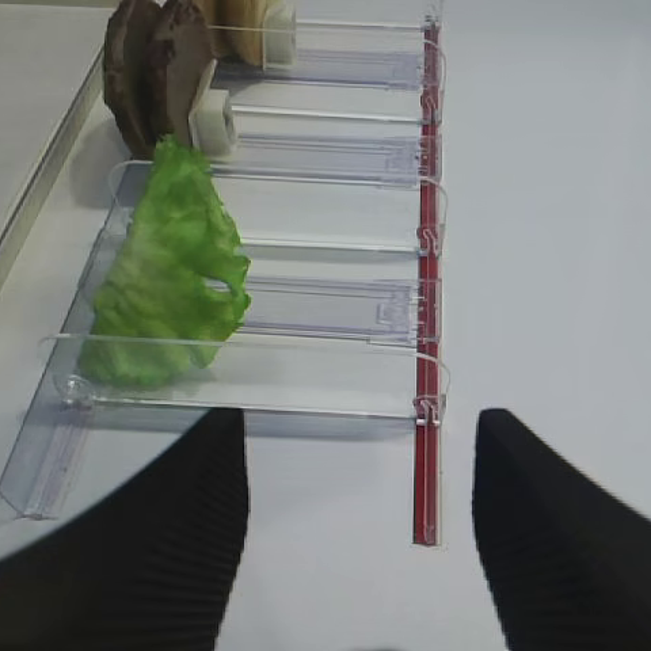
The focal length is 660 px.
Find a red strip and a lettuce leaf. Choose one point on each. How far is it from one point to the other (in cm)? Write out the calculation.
Red strip: at (429, 463), depth ≈ 29.9 cm
Lettuce leaf: at (166, 278), depth ≈ 29.2 cm
Gap across the image ≈ 14.3 cm
Depth gap = 29.9 - 29.2 = 0.7 cm
Total distance = sqrt(gap across the image^2 + depth gap^2) = sqrt(14.3^2 + 0.7^2) = 14.3 cm
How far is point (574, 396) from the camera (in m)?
0.321
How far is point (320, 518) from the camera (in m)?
0.283
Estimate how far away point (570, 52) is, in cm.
49.8
